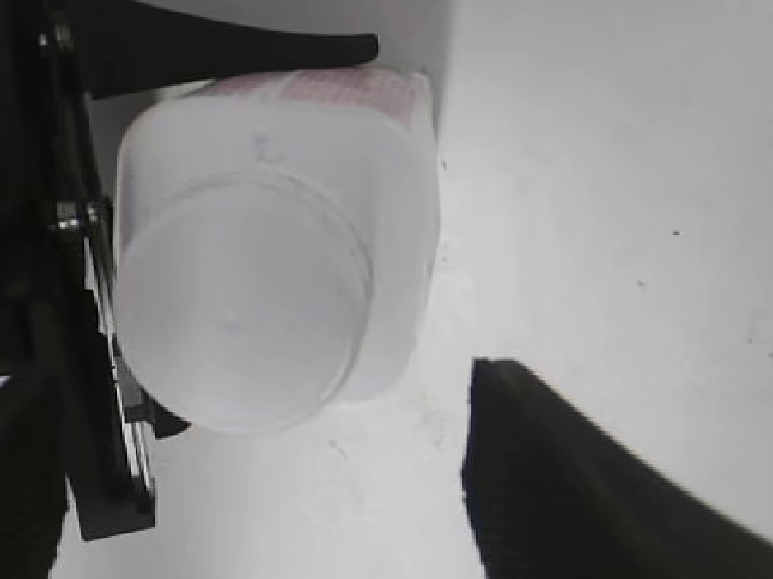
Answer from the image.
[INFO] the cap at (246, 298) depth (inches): 4.8
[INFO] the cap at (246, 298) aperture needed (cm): 3.8
